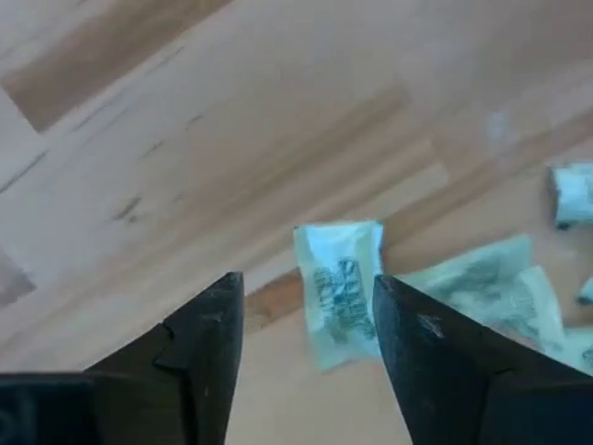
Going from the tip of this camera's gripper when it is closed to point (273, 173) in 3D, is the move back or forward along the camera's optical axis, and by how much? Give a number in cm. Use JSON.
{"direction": "forward", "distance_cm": 2.8}

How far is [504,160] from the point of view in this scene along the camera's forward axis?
0.140 m

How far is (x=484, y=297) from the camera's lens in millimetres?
152

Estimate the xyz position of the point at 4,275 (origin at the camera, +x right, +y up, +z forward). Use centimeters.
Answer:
(-11.0, -2.0, 14.4)

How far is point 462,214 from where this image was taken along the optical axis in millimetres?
145

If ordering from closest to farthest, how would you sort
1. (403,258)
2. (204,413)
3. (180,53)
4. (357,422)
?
(204,413)
(180,53)
(403,258)
(357,422)

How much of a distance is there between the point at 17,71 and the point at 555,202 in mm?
187

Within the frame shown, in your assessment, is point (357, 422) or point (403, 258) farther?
point (357, 422)

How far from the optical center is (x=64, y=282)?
0.146m

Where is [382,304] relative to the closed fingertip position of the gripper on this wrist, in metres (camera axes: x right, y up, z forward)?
(0.017, -0.001, -0.008)

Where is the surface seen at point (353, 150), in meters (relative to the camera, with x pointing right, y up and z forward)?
(0.019, 0.024, 0.137)

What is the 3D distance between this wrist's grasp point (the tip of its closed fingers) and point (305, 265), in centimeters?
3.6

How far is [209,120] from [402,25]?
0.222 ft

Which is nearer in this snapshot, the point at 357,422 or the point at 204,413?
the point at 204,413

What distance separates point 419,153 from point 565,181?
50 millimetres

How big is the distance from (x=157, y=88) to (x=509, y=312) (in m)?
0.147

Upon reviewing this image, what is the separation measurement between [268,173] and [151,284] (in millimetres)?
61

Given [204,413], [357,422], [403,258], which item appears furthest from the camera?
[357,422]

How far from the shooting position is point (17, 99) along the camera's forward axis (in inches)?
4.95

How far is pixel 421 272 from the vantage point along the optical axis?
150 millimetres

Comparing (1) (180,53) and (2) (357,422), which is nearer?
(1) (180,53)

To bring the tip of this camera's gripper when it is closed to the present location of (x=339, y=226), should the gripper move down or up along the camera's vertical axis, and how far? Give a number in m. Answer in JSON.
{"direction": "up", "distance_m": 0.019}

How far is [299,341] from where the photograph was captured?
158 mm

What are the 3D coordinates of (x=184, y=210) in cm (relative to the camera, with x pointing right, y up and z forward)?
(-4.0, 0.4, 14.0)

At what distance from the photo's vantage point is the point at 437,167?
0.459 feet

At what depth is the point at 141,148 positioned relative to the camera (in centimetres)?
13.3

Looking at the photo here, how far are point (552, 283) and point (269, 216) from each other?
11.0 cm
